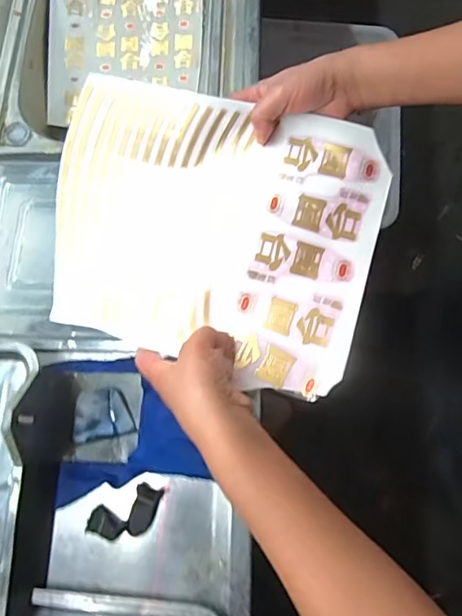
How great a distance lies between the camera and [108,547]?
578mm

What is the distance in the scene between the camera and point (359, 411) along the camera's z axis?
28.81 inches

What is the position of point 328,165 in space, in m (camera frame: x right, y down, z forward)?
(0.092, -0.135, 0.431)

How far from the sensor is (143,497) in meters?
0.588

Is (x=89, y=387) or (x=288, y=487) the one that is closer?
(x=288, y=487)

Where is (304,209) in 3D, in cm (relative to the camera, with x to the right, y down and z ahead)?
(6.9, -9.5, 43.5)

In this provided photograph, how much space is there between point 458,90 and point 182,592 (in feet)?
1.874

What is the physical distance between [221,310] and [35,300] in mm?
325

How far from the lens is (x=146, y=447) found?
0.573 m

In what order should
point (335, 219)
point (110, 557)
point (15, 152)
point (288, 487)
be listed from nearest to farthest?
point (288, 487), point (335, 219), point (110, 557), point (15, 152)

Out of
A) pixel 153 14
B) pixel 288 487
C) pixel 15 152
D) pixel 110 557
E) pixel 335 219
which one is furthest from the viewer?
pixel 153 14

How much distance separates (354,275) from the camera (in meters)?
0.434

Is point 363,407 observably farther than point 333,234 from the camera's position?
Yes

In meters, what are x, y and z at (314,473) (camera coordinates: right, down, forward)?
(0.122, 0.227, 0.719)

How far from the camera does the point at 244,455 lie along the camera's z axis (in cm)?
34.1

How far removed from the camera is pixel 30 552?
0.568 m

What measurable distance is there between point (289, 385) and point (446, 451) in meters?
0.391

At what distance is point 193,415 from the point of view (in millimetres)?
357

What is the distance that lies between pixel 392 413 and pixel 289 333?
362 millimetres

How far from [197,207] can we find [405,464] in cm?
48.1

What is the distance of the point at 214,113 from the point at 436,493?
571 millimetres

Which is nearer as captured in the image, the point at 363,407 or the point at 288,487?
the point at 288,487

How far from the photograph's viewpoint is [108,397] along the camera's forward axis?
600 mm
